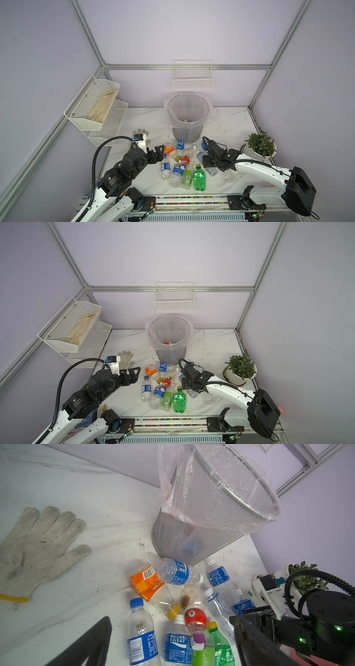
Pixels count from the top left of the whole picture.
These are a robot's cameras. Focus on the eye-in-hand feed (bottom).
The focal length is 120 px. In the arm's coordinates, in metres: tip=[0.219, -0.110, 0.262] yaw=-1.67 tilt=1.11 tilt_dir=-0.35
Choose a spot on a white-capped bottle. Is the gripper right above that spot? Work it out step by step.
White-capped bottle: pixel (177, 643)
Spot straight below the gripper: (126, 635)
Gap right in the picture ≈ 0.105 m
Gap up in the picture ≈ -0.015 m
Picture right, in the arm's axes = (cos(yaw), sin(yaw)) = (cos(-1.67), sin(-1.67)) = (-0.099, -0.995)
Picture up, in the arm's axes = (-sin(yaw), cos(yaw)) = (0.995, -0.099)
Move = gap right × picture right + gap up × picture up = 0.105 × (-0.099, -0.995) + (-0.015) × (0.995, -0.099) = (-0.025, -0.103) m
Goal = tip + move = (0.219, -0.110) + (-0.025, -0.103) = (0.194, -0.213) m
Distance to move = √((-0.025)² + (-0.103)²) = 0.106 m
Lined up (within 0.02 m)? 0.106 ≥ 0.02, so no
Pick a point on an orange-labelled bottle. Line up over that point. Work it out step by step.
Orange-labelled bottle: pixel (147, 583)
Spot straight below the gripper: (126, 635)
Gap right in the picture ≈ 0.033 m
Gap up in the picture ≈ 0.111 m
Picture right, in the arm's axes = (cos(yaw), sin(yaw)) = (cos(-1.67), sin(-1.67)) = (-0.099, -0.995)
Picture up, in the arm's axes = (-sin(yaw), cos(yaw)) = (0.995, -0.099)
Move = gap right × picture right + gap up × picture up = 0.033 × (-0.099, -0.995) + 0.111 × (0.995, -0.099) = (0.107, -0.044) m
Goal = tip + move = (0.219, -0.110) + (0.107, -0.044) = (0.326, -0.154) m
Distance to move = √(0.107² + (-0.044)²) = 0.116 m
Lined up to begin with (within 0.02 m)? 0.116 ≥ 0.02, so no
